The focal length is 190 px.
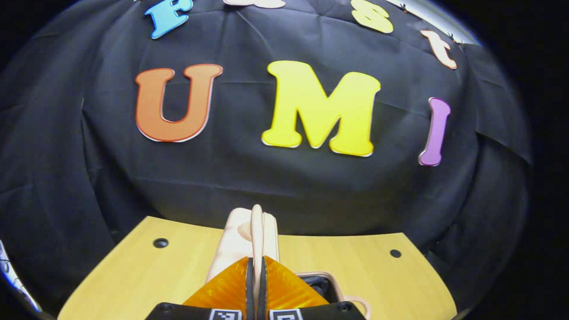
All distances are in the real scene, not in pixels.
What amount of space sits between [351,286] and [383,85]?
2.271ft

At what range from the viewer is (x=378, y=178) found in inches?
22.50

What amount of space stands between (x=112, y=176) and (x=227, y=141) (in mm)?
497

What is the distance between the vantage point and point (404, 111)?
0.527 m

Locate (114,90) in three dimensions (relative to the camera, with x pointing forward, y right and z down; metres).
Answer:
(0.414, -0.585, -0.316)

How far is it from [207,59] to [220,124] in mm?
246

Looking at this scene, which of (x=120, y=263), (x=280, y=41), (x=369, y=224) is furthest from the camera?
(x=369, y=224)

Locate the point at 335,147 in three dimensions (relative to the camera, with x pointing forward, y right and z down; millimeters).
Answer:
(538, 151, -44)

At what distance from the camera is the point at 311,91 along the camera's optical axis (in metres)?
0.502

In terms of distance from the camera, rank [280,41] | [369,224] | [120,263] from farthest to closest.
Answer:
[369,224] > [280,41] > [120,263]

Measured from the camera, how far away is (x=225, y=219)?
569mm

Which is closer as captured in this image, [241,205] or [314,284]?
[314,284]

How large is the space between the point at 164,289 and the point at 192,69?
69.4 centimetres

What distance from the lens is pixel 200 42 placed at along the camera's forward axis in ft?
1.445

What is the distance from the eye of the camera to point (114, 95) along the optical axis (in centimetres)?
42.1

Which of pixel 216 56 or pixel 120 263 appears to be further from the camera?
pixel 216 56

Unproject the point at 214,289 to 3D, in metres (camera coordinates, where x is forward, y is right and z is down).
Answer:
(0.078, -0.038, 0.084)

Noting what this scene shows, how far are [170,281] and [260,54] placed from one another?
2.420 ft

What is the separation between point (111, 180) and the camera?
1.599 feet

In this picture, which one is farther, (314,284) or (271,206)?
(271,206)

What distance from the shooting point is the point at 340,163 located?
552 mm

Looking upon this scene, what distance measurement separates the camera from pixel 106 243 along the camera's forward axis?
0.422 metres

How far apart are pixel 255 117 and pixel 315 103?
17.5cm
